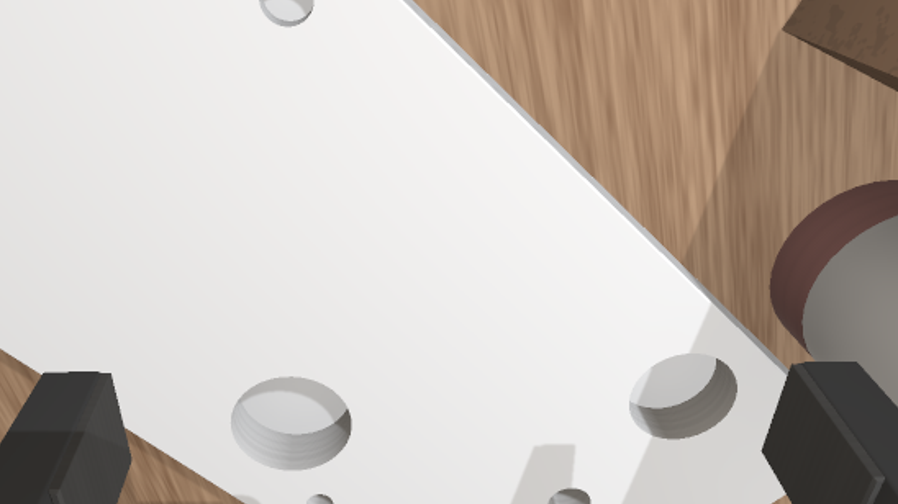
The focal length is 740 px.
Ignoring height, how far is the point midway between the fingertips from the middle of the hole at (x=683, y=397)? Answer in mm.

79

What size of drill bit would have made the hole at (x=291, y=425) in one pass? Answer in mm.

29

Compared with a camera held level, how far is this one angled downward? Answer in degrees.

60

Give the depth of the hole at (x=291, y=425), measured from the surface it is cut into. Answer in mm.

13

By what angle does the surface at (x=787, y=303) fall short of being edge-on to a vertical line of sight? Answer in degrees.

0

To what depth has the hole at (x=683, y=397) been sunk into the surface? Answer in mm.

11

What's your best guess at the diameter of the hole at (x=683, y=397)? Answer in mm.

26

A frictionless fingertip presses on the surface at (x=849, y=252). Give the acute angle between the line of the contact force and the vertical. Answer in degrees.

89

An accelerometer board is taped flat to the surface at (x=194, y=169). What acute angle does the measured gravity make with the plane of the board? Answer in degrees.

90

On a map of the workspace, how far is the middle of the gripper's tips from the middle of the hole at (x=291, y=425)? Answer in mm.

60

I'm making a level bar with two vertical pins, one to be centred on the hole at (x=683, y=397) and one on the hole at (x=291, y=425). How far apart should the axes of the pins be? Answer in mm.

93

